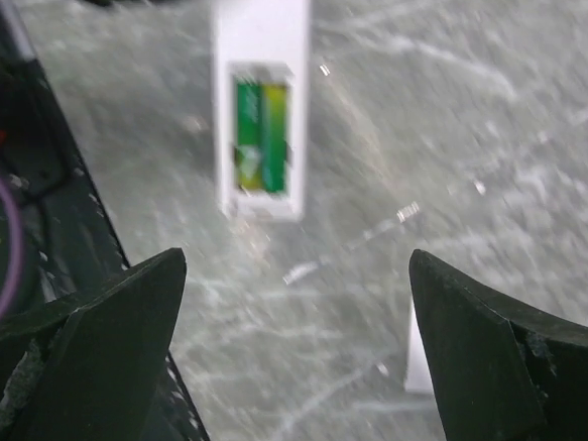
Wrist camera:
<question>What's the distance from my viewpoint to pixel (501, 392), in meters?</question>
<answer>0.077 m</answer>
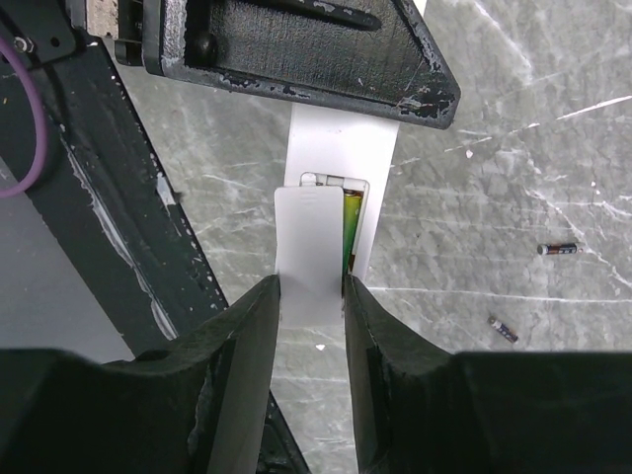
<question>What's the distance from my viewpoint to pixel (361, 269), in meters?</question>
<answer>0.154 m</answer>
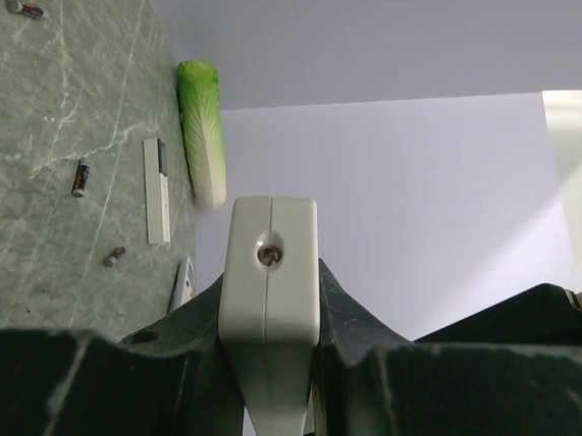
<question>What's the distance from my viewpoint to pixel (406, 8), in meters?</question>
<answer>0.734 m</answer>
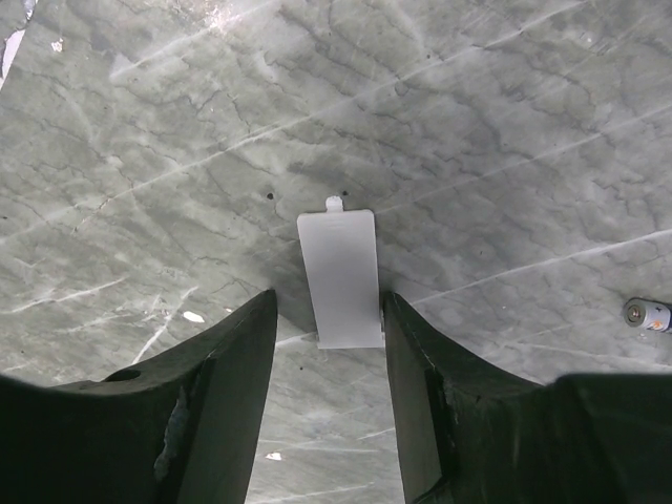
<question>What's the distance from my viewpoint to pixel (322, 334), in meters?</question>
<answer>0.161 m</answer>
